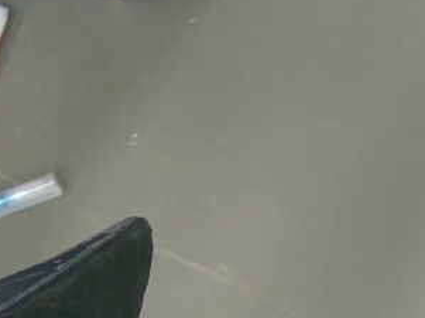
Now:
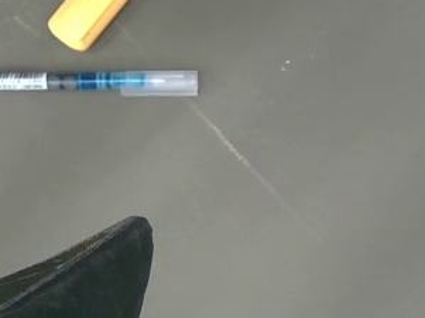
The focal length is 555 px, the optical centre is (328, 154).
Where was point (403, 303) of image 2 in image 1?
[337, 312]
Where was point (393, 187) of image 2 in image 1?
[281, 210]
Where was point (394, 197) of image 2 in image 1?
[287, 218]
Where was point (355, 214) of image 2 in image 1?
[256, 247]
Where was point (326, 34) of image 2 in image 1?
[161, 98]
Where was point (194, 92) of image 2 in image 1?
[57, 192]
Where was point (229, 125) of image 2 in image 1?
[104, 209]
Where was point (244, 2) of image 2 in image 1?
[74, 97]
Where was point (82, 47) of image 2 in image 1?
out of view
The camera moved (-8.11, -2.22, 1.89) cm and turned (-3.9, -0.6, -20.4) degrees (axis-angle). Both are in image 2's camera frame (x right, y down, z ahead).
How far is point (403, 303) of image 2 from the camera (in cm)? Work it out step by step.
Match in image 1: (337, 312)
Lens distortion: small
With the camera's turn undone = (337, 312) rotated by (3.9, 0.6, 20.4) degrees = (294, 267)
Disparity in x = 294 - 403 = -109 px
Pixels from centre = 294 - 328 = -34 px
Depth = (focal length · move right - pixels from centre · move ahead) / disparity = (555 · (-8.11) - (-34) · 1.89) / (-109) = (-4501.05 - (-64.26)) / (-109) = -4436.79 / (-109) = 40.7 cm
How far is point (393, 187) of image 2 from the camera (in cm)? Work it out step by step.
Match in image 1: (281, 210)
Lens distortion: small
With the camera's turn undone = (281, 210) rotated by (3.9, 0.6, 20.4) degrees = (277, 154)
Disparity in x = 277 - 393 = -116 px
Pixels from centre = 277 - 328 = -51 px
Depth = (focal length · move right - pixels from centre · move ahead) / disparity = (555 · (-8.11) - (-51) · 1.89) / (-116) = (-4501.05 - (-96.39)) / (-116) = -4404.66 / (-116) = 38.0 cm
